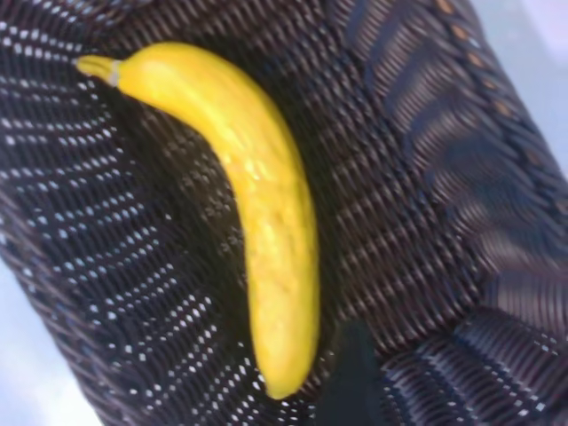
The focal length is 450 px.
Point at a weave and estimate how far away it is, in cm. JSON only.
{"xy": [426, 223], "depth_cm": 25.8}
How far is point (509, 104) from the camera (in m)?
0.18
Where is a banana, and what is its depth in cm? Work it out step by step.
Location: (267, 223)
Edges: (152, 45), (318, 329)
Size in the image = √((318 - 152)² + (329 - 45)²) = 329 px
Real size ≈ 17.5 cm
Depth = focal length · real size / size in the image = 450 · 17.5 / 329 = 23.9 cm
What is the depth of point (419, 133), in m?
0.23
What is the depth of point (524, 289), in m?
0.21
